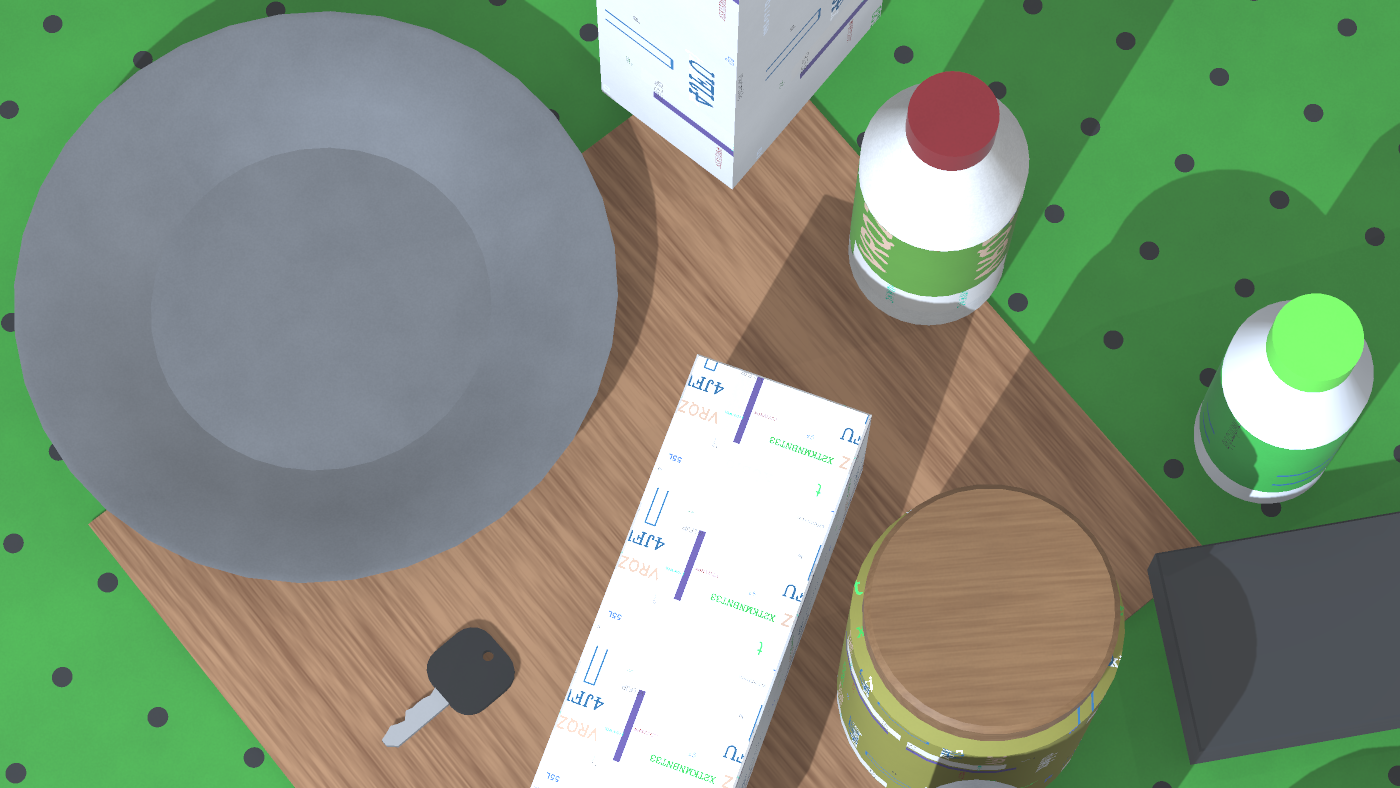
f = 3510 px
Say how far the plate at x=315, y=297 is from the bottle at x=936, y=199. Report lengths in metres.
Answer:
0.24 m
Estimate the real-world distance between the point at x=678, y=502 and the jar at x=978, y=641. Report lengths in metres.
Answer:
0.13 m
How much farther than the jar at x=978, y=641 is the point at x=393, y=123 from the camera? Report lengths in metres.
Answer:
0.18 m
